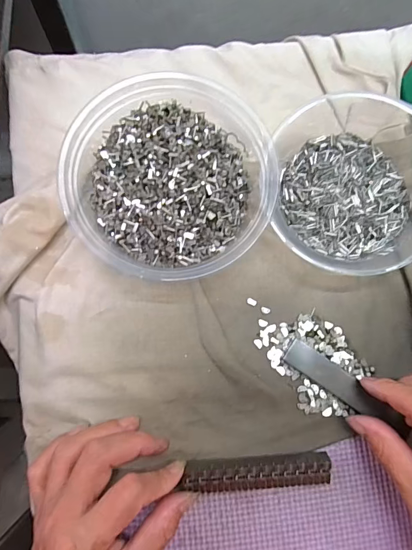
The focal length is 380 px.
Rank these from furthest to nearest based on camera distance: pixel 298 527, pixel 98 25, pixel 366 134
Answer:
1. pixel 98 25
2. pixel 366 134
3. pixel 298 527

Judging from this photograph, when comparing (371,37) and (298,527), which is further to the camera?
(371,37)

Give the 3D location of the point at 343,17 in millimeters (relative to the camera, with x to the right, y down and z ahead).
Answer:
(177, -331, 487)

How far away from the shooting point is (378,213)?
26.8 centimetres

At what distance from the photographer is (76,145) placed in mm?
238

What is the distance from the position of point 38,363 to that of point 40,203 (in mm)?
114

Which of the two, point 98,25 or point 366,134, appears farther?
point 98,25

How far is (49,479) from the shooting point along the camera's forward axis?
0.743 feet

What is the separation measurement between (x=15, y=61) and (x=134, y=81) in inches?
5.59

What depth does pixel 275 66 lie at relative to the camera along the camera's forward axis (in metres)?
0.317

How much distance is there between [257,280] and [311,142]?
0.110m

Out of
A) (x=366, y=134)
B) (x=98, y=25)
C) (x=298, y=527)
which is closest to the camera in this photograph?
(x=298, y=527)

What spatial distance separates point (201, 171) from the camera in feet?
0.813

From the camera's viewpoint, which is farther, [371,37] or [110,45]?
[110,45]

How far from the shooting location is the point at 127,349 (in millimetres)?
265

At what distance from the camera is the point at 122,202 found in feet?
0.791

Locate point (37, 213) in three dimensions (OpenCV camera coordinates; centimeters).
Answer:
(-12.0, -4.4, 26.9)

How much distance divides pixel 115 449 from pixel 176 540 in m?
0.084

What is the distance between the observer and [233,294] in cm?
27.4

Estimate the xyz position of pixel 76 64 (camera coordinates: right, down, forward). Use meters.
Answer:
(-0.106, -0.172, 0.310)

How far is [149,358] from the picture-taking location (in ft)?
0.870

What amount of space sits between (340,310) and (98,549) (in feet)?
0.681

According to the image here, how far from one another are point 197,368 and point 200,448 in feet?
0.174
